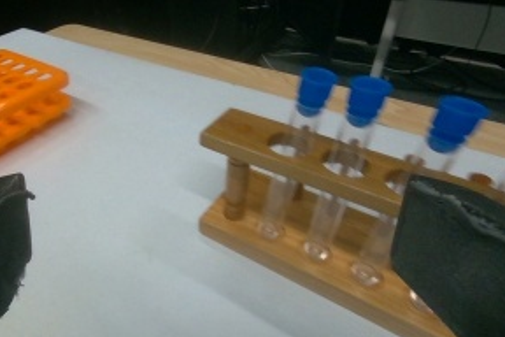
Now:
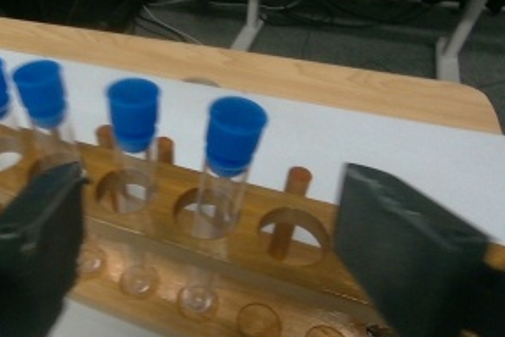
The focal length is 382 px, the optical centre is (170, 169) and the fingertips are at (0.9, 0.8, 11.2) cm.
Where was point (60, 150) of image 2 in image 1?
[341, 148]
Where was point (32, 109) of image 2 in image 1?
[357, 110]
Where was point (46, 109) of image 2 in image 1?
[368, 112]
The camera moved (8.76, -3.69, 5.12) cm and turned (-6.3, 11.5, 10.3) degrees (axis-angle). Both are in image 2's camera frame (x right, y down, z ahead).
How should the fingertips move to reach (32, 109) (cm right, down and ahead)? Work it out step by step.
In image 1: (357, 110)
Lens distortion: small
Corrected for the turn = (357, 110) rotated by (6.3, -11.5, -10.3) degrees = (257, 47)
Parallax in x = 257 − 32 = 225 px
Pixels from centre = 257 − 170 = 87 px
Depth = (focal length × move right − pixels from centre × move ahead) / parallax = (382 × 8.76 − 87 × 5.12) / 225 = (3346.32 − 445.44) / 225 = 2900.88 / 225 = 12.9 cm
Right of the camera = (x − centre x) × depth / focal length = (32 − 170) × 12.9 / 382 = -4.7 cm
Down from the camera = (y − centre y) × depth / focal length = (109 − 169) × 12.9 / 382 = -2.0 cm
Offset = (right, down, depth) − fingertips = (-4.7, -2.0, 12.9) − (0.9, 0.8, 11.2) = (-5.6, -2.8, 1.7) cm
Would the fingertips close on that exact spot? no
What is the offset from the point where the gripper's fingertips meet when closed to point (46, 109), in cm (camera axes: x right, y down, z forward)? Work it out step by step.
In image 1: (368, 112)
Lens distortion: small
Corrected for the turn = (368, 112) rotated by (6.3, -11.5, -10.3) degrees = (267, 48)
Parallax in x = 267 − 46 = 221 px
Pixels from centre = 267 − 170 = 97 px
Depth = (focal length × move right − pixels from centre × move ahead) / parallax = (382 × 8.76 − 97 × 5.12) / 221 = (3346.32 − 496.64) / 221 = 2849.68 / 221 = 12.9 cm
Right of the camera = (x − centre x) × depth / focal length = (46 − 170) × 12.9 / 382 = -4.2 cm
Down from the camera = (y − centre y) × depth / focal length = (109 − 169) × 12.9 / 382 = -2.0 cm
Offset = (right, down, depth) − fingertips = (-4.2, -2.0, 12.9) − (0.9, 0.8, 11.2) = (-5.1, -2.8, 1.7) cm
Would the fingertips close on that exact spot? no
